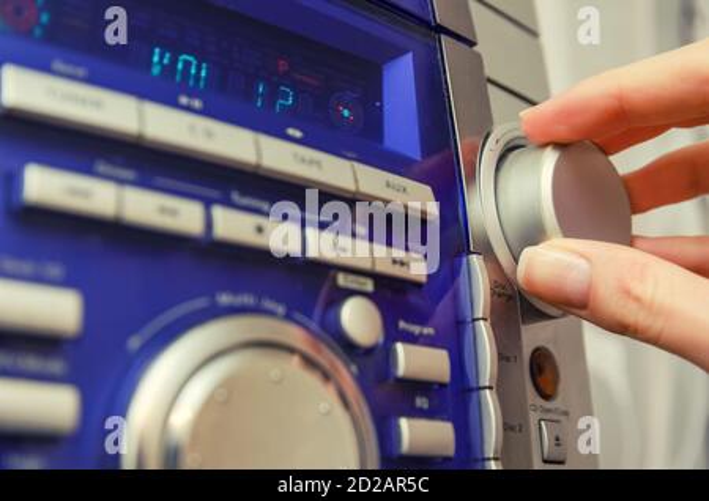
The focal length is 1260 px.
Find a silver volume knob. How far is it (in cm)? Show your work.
Pixel: (547, 196)
Endpoints: (478, 185), (631, 211)
Span in pixels = √((631 − 478)² + (211 − 185)²) = 155 px
Physical span ≈ 4.0 cm
Depth = focal length × physical span / span in pixels = 1260 × 4.0 / 155 = 32.5 cm
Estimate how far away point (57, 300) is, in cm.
24.7
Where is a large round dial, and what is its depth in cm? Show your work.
Pixel: (251, 402)
Endpoints: (131, 402), (367, 411)
Span in pixels = √((367 − 131)² + (411 − 402)²) = 236 px
Physical span ≈ 5.0 cm
Depth = focal length × physical span / span in pixels = 1260 × 5.0 / 236 = 26.7 cm
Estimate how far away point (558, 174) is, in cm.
31.6
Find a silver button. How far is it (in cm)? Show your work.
Pixel: (197, 136)
Endpoints: (144, 118), (256, 155)
Span in pixels = √((256 − 144)² + (155 − 118)²) = 118 px
Physical span ≈ 2.6 cm
Depth = focal length × physical span / span in pixels = 1260 × 2.6 / 118 = 27.8 cm
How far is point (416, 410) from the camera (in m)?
0.29
